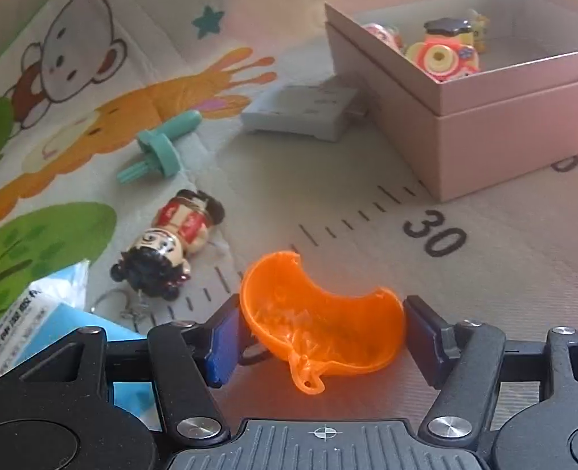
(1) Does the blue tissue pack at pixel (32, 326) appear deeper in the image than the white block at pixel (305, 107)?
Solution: no
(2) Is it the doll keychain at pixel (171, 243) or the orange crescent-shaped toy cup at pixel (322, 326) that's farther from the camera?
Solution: The doll keychain is farther.
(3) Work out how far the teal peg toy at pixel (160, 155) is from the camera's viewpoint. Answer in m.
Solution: I'd estimate 0.276 metres.
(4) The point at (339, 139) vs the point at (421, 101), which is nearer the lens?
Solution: The point at (421, 101), by the look of it.
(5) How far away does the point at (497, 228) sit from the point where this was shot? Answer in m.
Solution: Close to 0.194 metres.
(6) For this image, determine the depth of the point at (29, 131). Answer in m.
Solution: I'd say 0.556 metres.
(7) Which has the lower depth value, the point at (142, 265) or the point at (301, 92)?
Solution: The point at (142, 265) is closer to the camera.
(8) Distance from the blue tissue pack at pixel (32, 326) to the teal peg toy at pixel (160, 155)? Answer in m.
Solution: 0.157 metres
